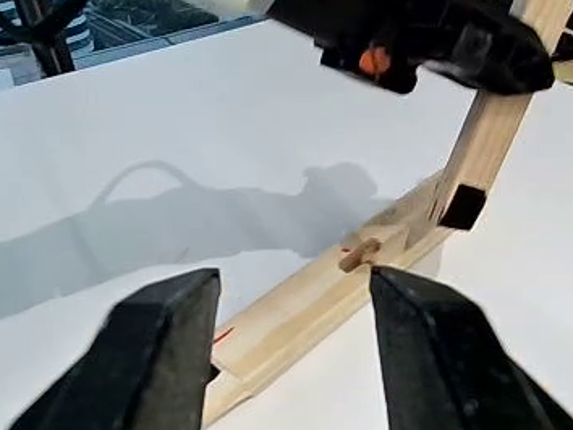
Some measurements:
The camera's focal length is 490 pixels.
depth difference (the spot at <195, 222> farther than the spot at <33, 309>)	2 inches
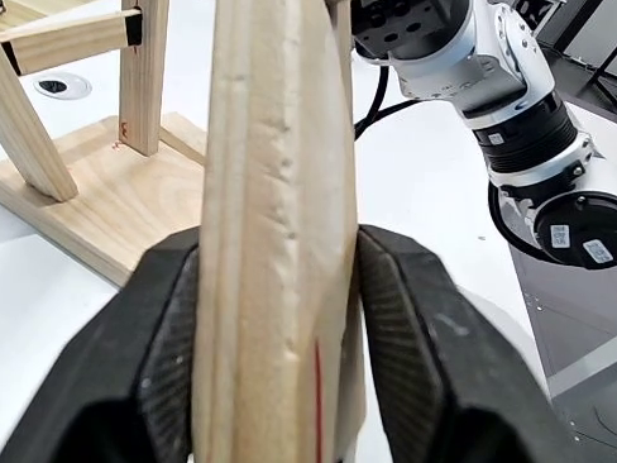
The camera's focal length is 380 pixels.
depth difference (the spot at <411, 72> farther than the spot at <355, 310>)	6 inches
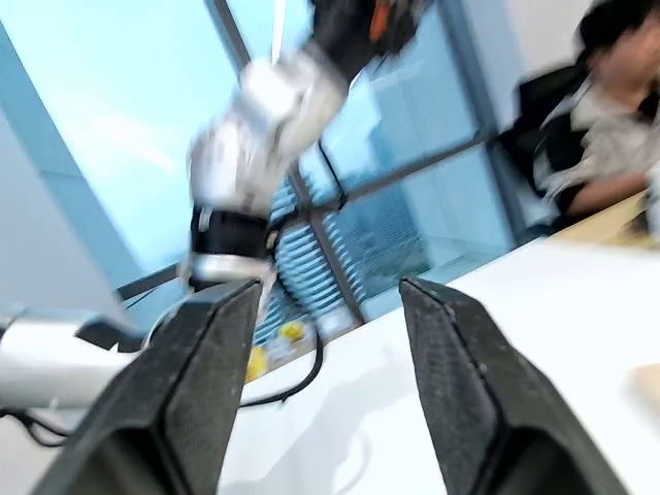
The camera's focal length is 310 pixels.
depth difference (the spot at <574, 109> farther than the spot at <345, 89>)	28 inches
